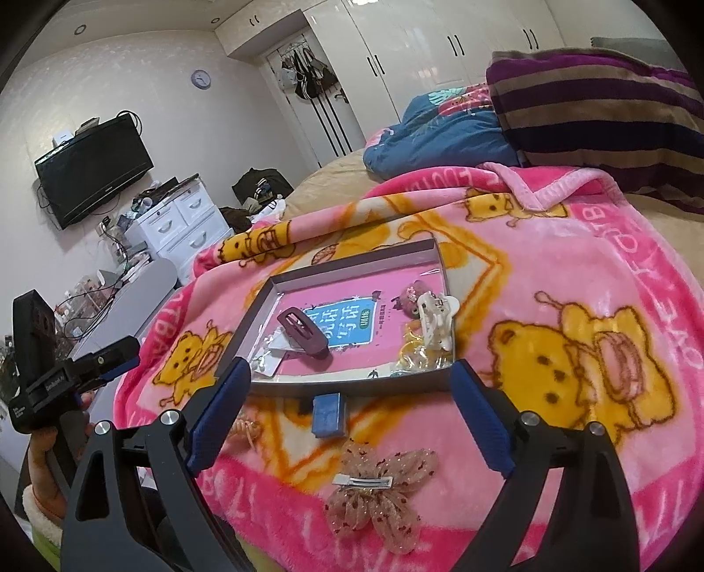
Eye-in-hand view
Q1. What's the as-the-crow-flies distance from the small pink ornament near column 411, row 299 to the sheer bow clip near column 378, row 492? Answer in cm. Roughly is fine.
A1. My estimate is 22 centimetres.

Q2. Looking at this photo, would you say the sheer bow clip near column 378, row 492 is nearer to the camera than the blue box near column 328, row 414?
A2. Yes.

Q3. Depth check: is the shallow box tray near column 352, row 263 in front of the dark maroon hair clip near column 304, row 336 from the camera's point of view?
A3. No.

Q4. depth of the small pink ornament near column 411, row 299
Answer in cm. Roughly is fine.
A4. Approximately 32 centimetres.

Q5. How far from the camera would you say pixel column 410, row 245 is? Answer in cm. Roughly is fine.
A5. 40 centimetres or so.

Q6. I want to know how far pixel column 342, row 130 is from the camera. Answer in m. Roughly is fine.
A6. Roughly 2.86 metres from the viewpoint.

